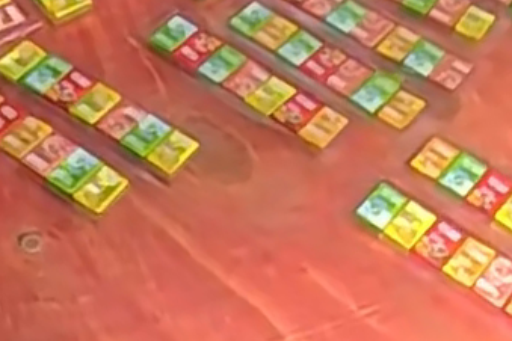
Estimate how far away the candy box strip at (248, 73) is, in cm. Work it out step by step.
Opposite edges: (158, 26), (337, 136)
Real size ~ 11.3 cm
Size in pixels = sqrt((337 - 158)**2 + (136 - 26)**2) = 210 px
Focal length ~ 950 px
Depth = focal length * real size / size in pixels = 950 * 11.3 / 210 = 51.1 cm
